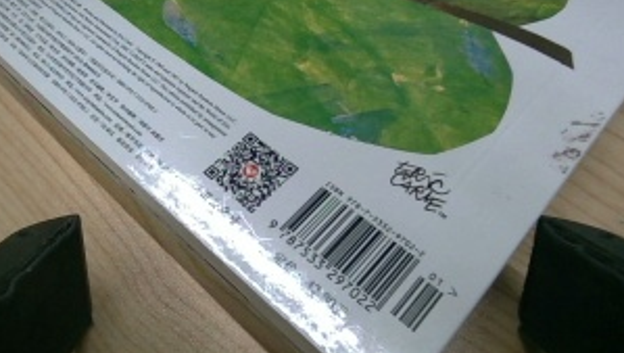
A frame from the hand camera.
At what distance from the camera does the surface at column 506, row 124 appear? 0.113 metres
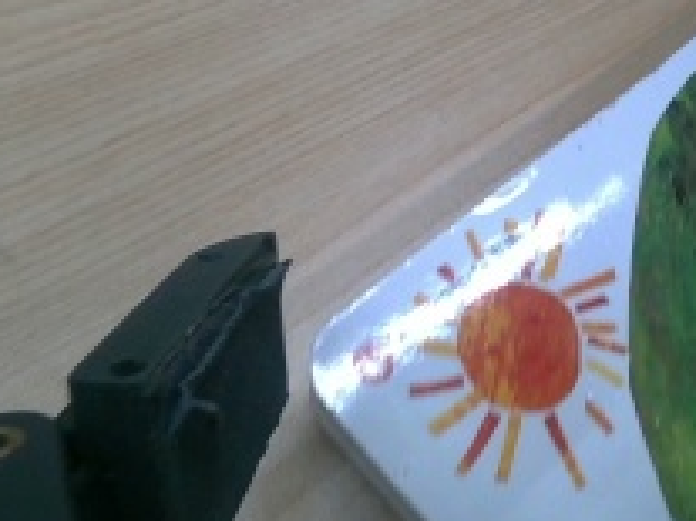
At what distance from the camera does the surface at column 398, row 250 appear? 0.153 metres
